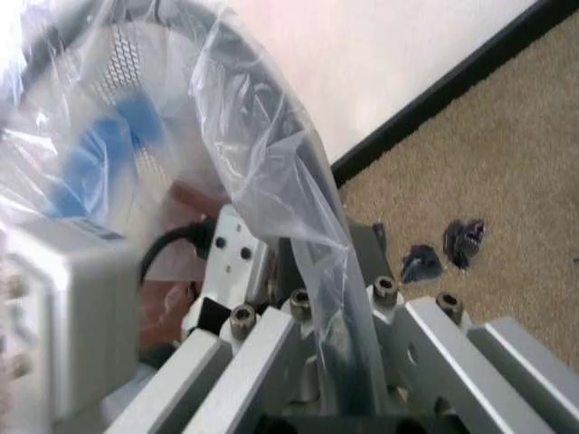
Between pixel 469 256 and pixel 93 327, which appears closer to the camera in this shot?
pixel 93 327

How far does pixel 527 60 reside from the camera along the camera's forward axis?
0.454m

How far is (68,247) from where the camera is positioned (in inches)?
3.74

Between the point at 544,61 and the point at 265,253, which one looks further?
the point at 544,61

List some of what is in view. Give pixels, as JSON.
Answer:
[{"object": "film", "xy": [262, 154]}]

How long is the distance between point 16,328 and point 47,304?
0.047 ft

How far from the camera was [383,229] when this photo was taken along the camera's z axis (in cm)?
51.2

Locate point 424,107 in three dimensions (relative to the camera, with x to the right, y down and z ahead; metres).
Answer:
(0.237, -0.145, 0.502)

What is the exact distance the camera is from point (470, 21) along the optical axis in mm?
427

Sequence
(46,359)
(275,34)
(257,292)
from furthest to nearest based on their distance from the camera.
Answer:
(275,34) > (257,292) > (46,359)

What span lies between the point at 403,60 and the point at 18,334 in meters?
0.488

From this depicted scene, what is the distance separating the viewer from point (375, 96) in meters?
0.479

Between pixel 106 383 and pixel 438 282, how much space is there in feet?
1.429

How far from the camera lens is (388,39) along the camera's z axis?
421mm

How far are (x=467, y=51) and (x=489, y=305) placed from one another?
0.292m

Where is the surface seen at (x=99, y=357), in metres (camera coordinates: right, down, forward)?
(-0.066, 0.036, 0.102)

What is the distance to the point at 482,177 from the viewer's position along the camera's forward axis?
44.4 cm

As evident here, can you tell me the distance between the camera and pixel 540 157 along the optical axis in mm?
407
